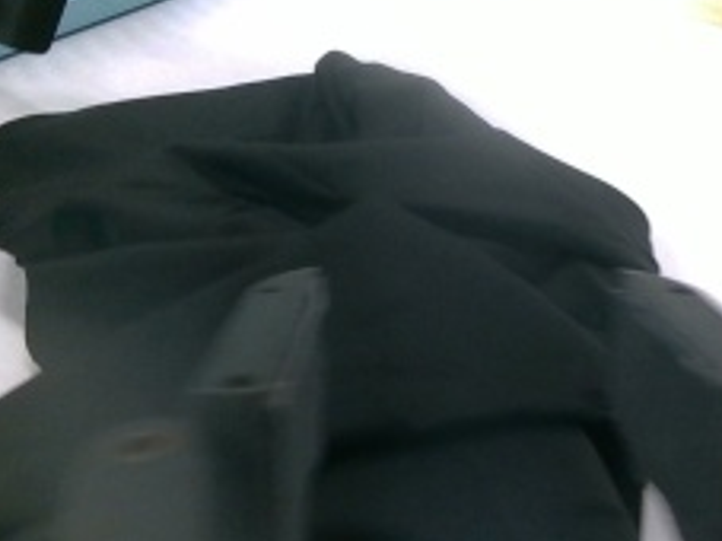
Estimate how far from the lens point (x=612, y=539) is.
Answer:
Point (x=612, y=539) sits about 147 mm away.
How far back from the lens is point (x=698, y=195)?
Answer:
It's 257 mm away.
What's the z-distance of point (x=456, y=529) from the camera?
Answer:
Roughly 155 mm.
How much distance lies between point (x=698, y=195) and point (x=612, y=539), point to point?
Answer:
Roughly 159 mm in a straight line.
Need depth of point (x=520, y=361) from the camera.
Answer:
Point (x=520, y=361) sits about 190 mm away.
How far away from the viewer does point (x=135, y=300) sit?
Answer:
Roughly 222 mm.
i need the depth for point (x=131, y=533)
Answer:
56 mm or so.
At what distance from the camera does point (x=570, y=36) appear?
Answer:
The camera is 364 mm from point (x=570, y=36).
